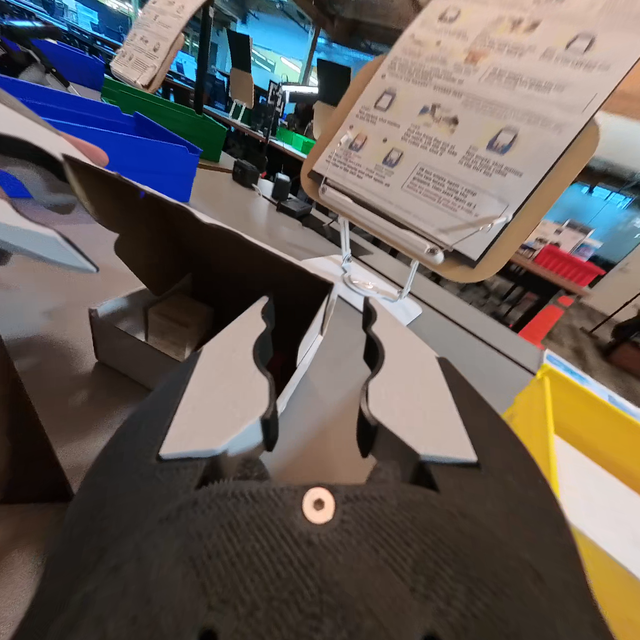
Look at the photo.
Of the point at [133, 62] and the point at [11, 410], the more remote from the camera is the point at [133, 62].
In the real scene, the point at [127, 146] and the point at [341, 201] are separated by 33.4 centimeters, point to point.
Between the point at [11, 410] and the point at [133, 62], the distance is 134.8 centimeters.
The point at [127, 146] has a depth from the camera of 40.5 centimeters.
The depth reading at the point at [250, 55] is 214.0 centimeters.
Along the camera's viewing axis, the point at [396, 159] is 37.8 centimeters out.
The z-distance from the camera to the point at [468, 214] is 33.9 centimeters.
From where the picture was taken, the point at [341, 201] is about 39.2 centimeters away.
